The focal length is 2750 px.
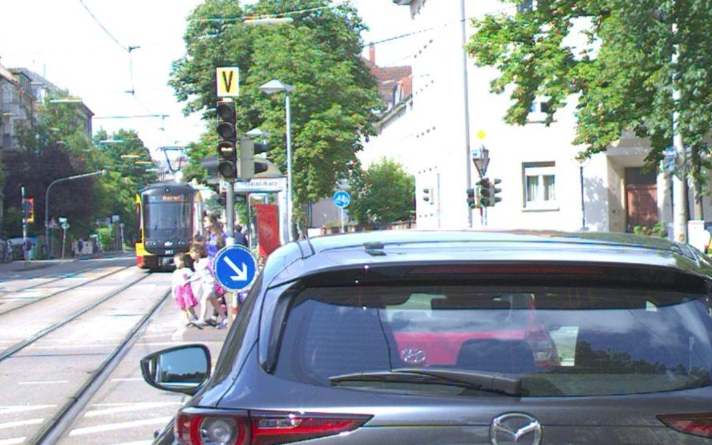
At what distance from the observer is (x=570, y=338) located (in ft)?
27.3

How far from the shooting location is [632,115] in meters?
74.7

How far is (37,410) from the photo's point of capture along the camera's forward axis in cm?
2345

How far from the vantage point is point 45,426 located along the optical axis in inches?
844
